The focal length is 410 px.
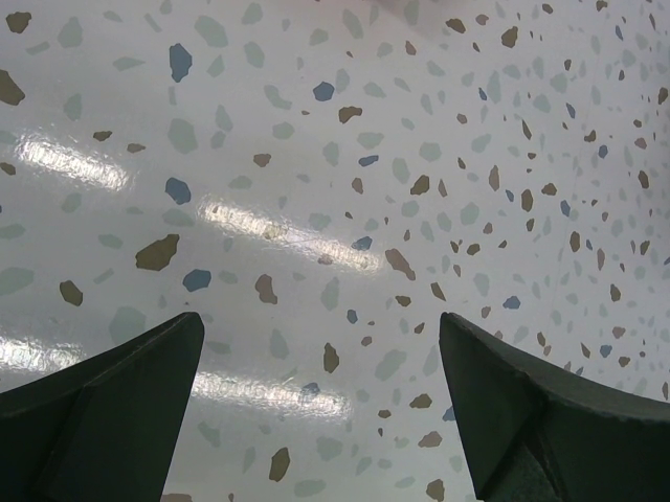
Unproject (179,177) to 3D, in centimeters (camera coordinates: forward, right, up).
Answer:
(22.8, -9.1, 4.3)

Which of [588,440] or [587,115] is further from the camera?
[587,115]

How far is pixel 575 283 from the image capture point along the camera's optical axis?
37.1 cm

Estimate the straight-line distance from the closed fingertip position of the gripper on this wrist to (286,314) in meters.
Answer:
0.11

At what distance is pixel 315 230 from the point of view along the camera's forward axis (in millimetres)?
263

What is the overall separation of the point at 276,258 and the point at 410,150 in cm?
12.7

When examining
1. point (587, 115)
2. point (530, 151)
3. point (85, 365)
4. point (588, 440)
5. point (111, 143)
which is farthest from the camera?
point (587, 115)

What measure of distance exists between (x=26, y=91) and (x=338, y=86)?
0.567ft

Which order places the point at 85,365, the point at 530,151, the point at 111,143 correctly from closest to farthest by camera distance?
the point at 85,365 < the point at 111,143 < the point at 530,151

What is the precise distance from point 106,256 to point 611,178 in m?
0.44

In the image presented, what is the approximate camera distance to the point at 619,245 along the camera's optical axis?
401 millimetres

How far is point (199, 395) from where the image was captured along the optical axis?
23.1 cm

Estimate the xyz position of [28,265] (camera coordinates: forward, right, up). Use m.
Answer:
(0.198, -0.154, -0.005)

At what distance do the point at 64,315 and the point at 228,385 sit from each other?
0.307ft

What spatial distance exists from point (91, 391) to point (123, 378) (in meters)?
0.01

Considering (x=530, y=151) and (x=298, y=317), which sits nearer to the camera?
(x=298, y=317)

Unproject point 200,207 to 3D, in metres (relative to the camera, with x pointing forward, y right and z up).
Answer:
(0.233, -0.081, 0.027)

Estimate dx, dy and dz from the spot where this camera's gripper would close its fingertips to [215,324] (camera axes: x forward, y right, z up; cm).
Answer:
(8.7, -6.5, -1.6)

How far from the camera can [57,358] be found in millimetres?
202

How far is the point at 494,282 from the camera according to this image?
0.33 m

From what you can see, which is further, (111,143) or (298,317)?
(298,317)

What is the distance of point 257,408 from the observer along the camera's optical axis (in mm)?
245

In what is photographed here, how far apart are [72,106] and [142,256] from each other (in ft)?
0.28

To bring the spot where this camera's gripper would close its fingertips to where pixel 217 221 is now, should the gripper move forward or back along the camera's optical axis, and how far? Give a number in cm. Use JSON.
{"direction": "forward", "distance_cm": 8.9}

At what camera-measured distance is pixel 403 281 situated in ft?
0.95

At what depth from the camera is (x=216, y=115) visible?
238 mm

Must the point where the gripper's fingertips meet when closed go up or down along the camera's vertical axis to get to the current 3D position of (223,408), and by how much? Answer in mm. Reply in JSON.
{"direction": "down", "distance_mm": 65}
